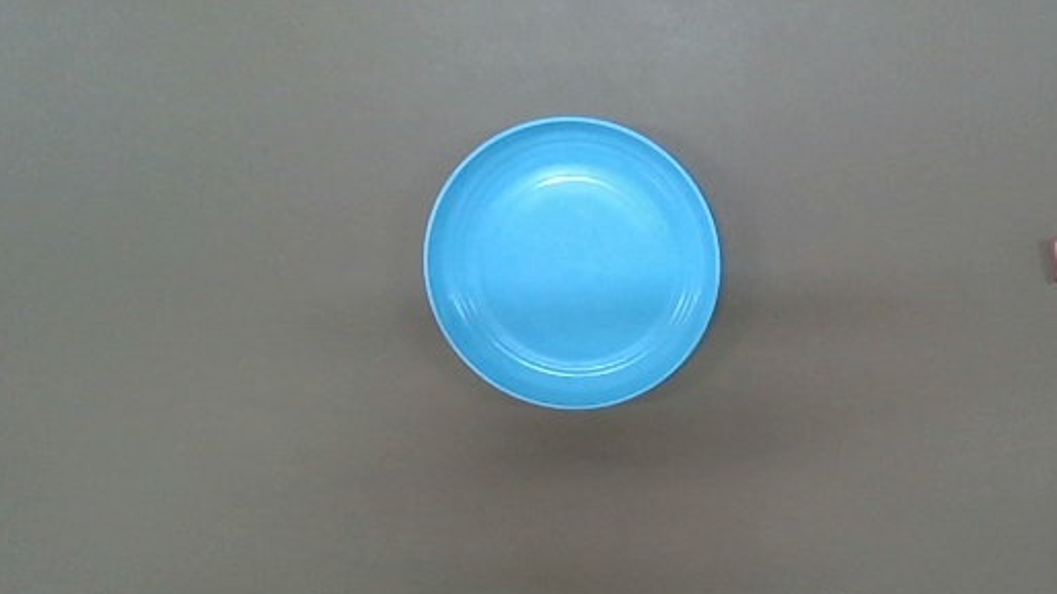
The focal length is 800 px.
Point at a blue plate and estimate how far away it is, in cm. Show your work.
Location: (572, 247)
Opposite edges: (424, 263), (718, 263)
Size in pixels = 718 - 424 = 294 px
True size ~ 19.6 cm
Distance from the camera = focal length * true size / size in pixels = 800 * 19.6 / 294 = 53.3 cm
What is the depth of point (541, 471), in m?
0.585
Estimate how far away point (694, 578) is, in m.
0.604
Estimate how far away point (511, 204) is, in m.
0.537
